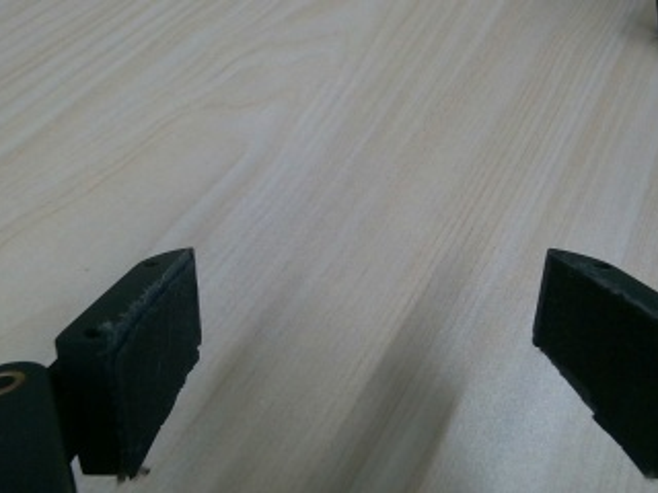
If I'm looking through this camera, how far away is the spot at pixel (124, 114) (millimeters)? 154 millimeters.
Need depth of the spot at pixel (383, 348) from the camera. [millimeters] 126 millimeters.
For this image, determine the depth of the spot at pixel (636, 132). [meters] 0.173 meters.
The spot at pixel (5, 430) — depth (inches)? 2.0 inches.
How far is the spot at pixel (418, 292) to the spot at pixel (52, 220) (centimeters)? 11.2 centimeters.
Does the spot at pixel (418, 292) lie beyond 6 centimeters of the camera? Yes.
